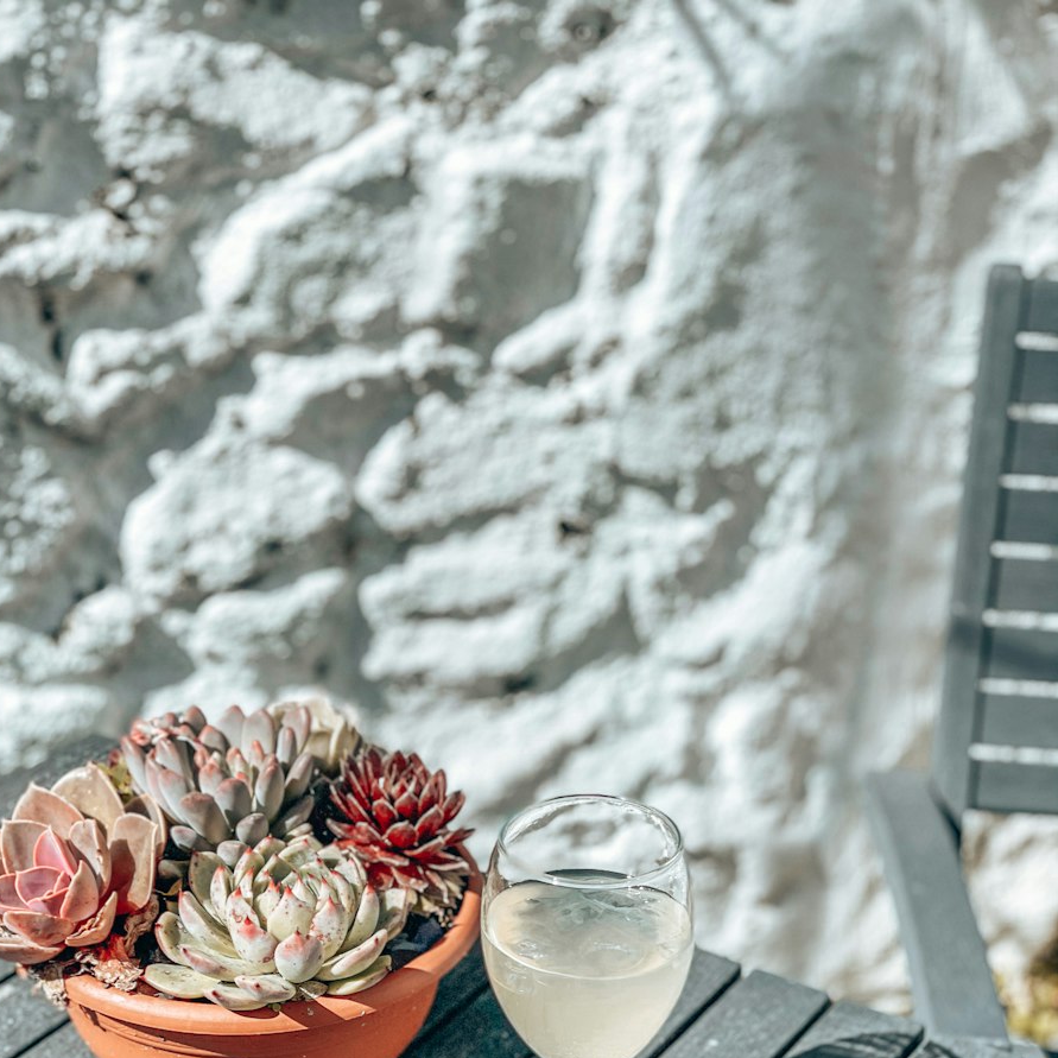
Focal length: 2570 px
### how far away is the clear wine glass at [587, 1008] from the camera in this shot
It's roughly 89.7 cm from the lens.

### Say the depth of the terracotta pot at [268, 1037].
Looks like 94.8 cm.

